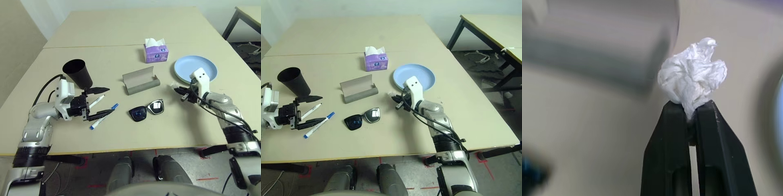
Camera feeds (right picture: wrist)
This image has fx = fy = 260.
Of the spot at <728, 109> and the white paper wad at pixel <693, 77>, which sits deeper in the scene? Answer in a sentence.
The spot at <728, 109> is further.

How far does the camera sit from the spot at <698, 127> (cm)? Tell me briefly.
Somewhere near 10.0 centimetres.

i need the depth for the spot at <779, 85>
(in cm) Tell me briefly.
About 17.9 centimetres from the camera.

